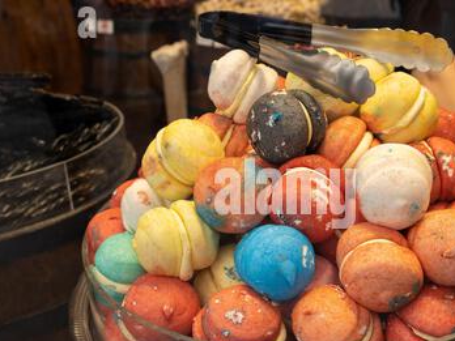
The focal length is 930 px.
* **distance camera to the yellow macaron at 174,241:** 56.7 cm
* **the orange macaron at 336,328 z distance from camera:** 52.3 cm
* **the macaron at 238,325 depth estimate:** 53.5 cm
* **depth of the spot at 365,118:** 60.7 cm
